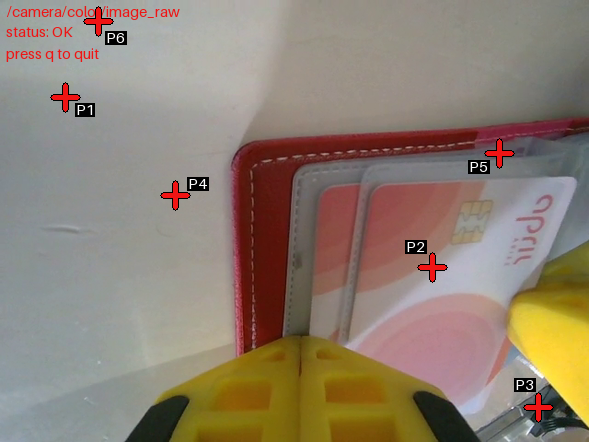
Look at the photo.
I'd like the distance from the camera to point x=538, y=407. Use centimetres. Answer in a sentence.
The camera is separated from point x=538, y=407 by 30.3cm.
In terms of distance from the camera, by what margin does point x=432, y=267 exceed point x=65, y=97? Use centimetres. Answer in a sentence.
Measured from the camera, point x=432, y=267 sits behind point x=65, y=97 by 4.2cm.
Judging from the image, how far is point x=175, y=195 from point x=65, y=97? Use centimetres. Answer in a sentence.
The real-world distance between point x=175, y=195 and point x=65, y=97 is approximately 2.2cm.
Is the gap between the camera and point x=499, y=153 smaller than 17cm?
Yes
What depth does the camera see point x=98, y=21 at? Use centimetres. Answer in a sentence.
Along the camera's viewing axis, point x=98, y=21 is 4.7cm out.
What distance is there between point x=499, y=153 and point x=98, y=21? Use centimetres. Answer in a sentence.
A string stretched from point x=499, y=153 to point x=98, y=21 would measure 8.7cm.
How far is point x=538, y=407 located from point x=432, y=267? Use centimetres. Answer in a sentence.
Point x=432, y=267 lies at a distance from point x=538, y=407 of about 30.9cm.
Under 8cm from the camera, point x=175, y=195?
Yes
